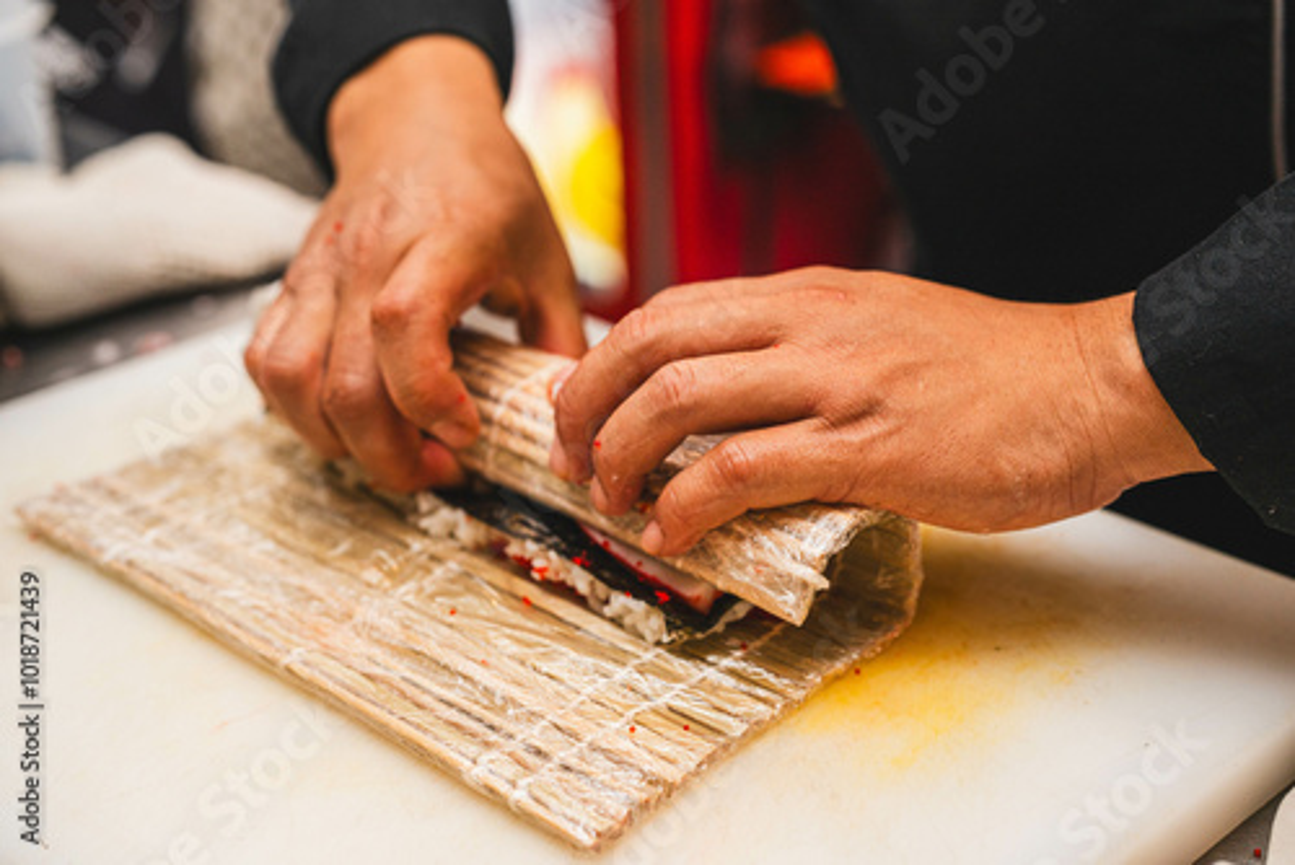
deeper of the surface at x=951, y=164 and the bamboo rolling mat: The surface at x=951, y=164
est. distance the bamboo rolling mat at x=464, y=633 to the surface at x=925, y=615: 13.4 cm
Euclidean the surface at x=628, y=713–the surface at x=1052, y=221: 25.2 cm
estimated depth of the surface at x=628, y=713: 48.1 cm
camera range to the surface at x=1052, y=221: 62.3 cm
